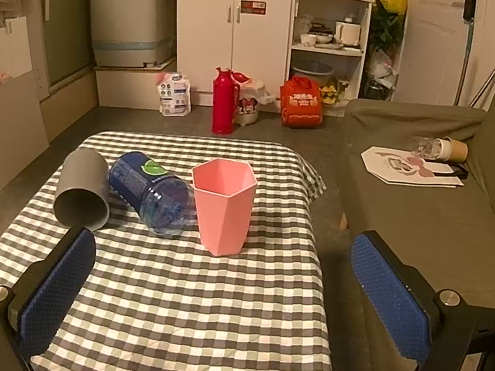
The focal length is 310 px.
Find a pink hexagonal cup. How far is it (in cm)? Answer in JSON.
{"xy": [224, 185], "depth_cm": 33.7}
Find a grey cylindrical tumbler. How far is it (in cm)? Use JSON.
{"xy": [85, 211], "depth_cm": 36.8}
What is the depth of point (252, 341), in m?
0.23
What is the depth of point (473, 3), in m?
0.91
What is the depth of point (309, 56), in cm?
194.7
